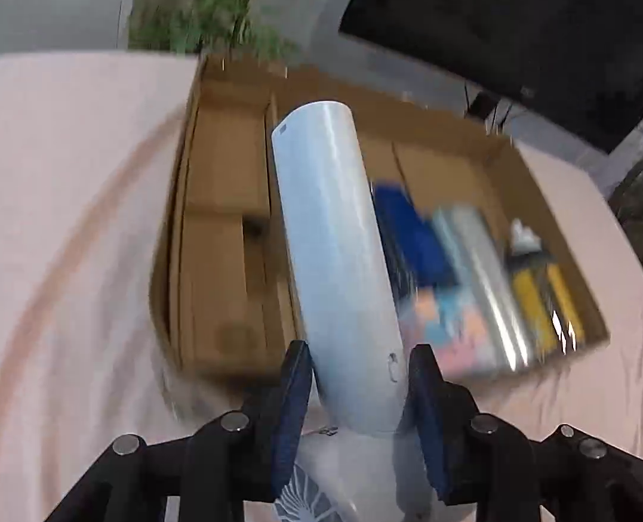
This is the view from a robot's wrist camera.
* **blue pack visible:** Yes
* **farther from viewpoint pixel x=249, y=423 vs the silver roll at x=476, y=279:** The silver roll at x=476, y=279
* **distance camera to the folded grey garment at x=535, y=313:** Folded grey garment not visible
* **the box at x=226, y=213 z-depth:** 27.4 cm
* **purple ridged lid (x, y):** Not found
